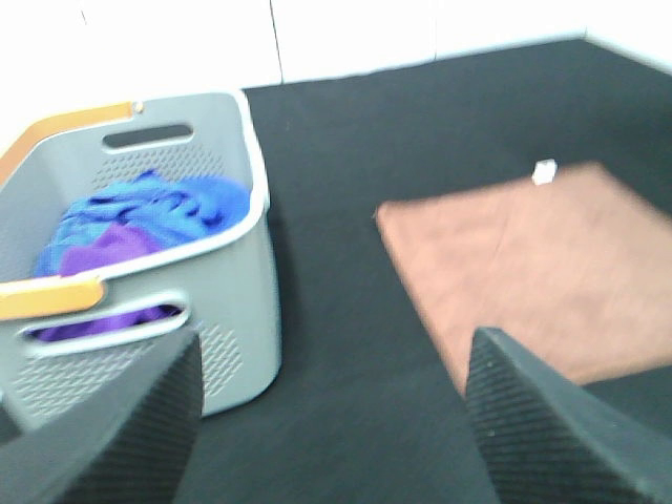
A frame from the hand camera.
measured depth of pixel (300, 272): 25 inches
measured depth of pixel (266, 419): 19 inches
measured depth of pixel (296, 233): 28 inches
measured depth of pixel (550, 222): 27 inches
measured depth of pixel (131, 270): 14 inches
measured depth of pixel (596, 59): 45 inches
